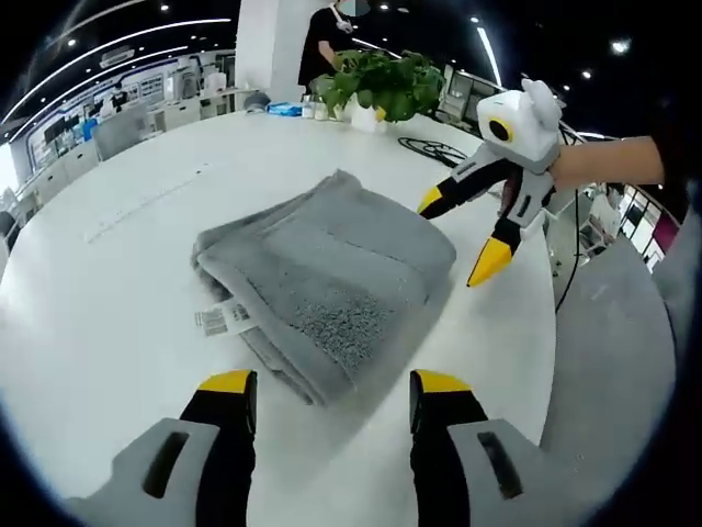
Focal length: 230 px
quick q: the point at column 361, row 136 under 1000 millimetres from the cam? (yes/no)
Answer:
yes
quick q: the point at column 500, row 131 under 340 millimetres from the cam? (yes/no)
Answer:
yes
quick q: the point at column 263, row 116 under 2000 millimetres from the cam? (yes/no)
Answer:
yes
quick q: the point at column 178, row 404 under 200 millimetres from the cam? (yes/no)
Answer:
yes
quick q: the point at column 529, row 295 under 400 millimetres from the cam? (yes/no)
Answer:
yes
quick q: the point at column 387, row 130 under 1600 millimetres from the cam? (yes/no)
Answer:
yes
